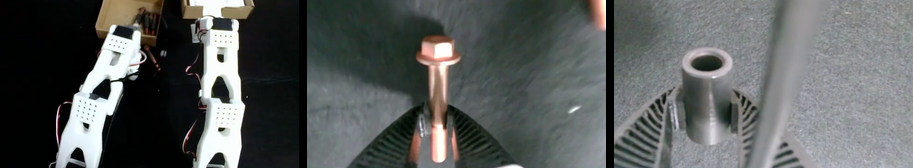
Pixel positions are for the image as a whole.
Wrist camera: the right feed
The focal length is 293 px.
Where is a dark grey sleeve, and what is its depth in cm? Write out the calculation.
Position in the image: (706, 86)
Opposite edges: (683, 96), (731, 96)
Size in pixels = 731 − 683 = 48 px
True size ≈ 1.9 cm
Distance = focal length × true size / size in pixels = 293 × 1.9 / 48 = 11.6 cm
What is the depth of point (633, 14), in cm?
20.0
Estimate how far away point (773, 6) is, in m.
0.205
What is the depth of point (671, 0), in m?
0.202
